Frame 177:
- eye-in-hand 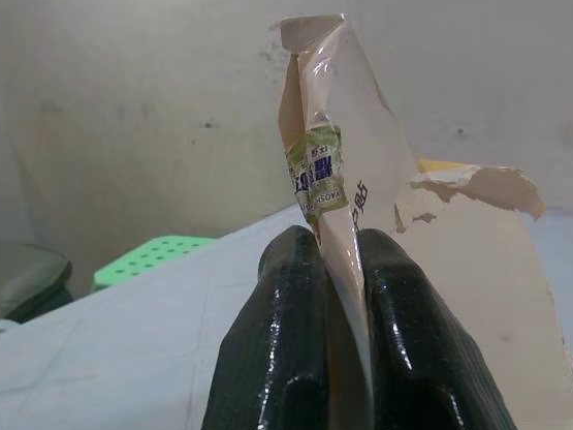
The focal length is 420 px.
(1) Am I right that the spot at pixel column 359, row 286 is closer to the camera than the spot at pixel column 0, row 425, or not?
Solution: yes
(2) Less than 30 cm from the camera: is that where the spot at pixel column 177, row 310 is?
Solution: no
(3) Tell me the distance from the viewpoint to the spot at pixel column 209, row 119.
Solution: 98 cm
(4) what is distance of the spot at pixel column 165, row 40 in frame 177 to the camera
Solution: 98 cm
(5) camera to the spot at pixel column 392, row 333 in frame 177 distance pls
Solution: 6 cm
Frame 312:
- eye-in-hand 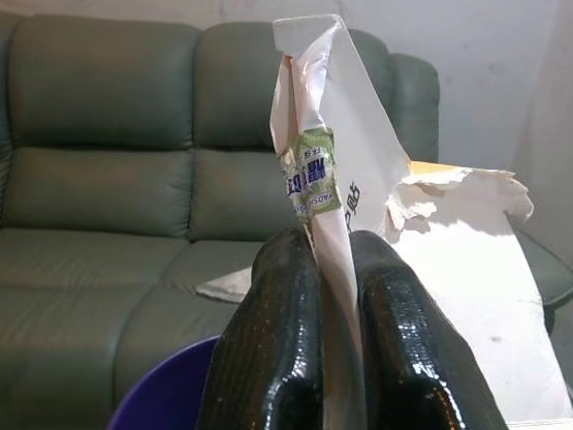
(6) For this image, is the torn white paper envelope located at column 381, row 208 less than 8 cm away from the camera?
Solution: no
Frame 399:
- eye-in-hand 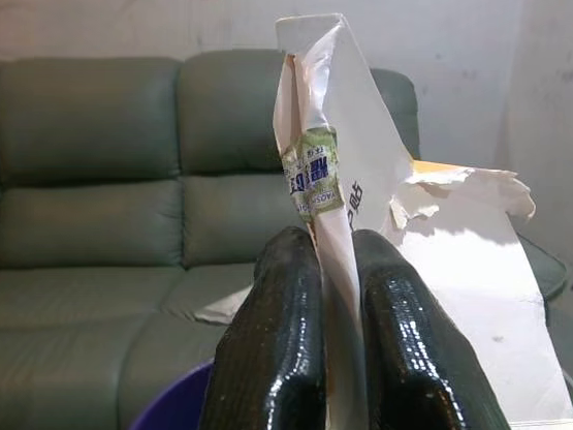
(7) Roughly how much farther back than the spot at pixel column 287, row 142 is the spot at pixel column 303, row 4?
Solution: 119 cm
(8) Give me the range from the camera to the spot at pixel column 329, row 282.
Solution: 8 cm
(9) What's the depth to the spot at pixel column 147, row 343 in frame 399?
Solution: 81 cm
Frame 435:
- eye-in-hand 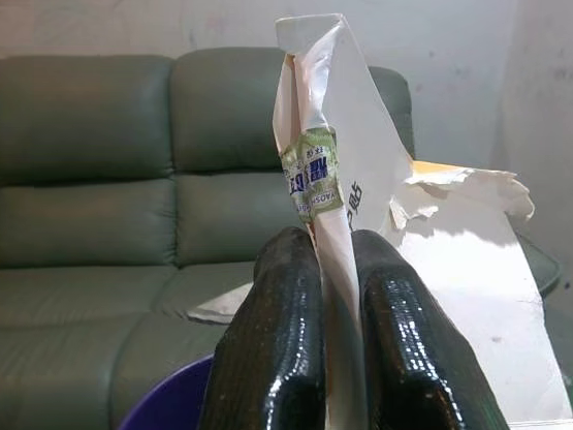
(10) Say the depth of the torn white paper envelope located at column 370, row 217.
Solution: 15 cm
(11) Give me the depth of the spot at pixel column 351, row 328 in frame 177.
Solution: 7 cm
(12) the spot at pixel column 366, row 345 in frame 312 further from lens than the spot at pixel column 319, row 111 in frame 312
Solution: no
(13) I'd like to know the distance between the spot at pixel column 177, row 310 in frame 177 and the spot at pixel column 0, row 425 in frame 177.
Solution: 16 cm
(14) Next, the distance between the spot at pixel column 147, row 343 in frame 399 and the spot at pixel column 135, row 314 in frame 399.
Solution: 9 cm
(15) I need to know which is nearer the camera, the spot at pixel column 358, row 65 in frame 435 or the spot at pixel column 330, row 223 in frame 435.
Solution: the spot at pixel column 330, row 223 in frame 435
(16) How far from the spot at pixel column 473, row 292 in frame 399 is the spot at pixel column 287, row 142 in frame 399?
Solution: 11 cm
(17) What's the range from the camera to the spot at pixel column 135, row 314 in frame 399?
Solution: 88 cm
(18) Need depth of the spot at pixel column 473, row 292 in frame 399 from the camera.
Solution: 15 cm
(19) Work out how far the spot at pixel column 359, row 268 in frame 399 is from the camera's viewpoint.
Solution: 7 cm
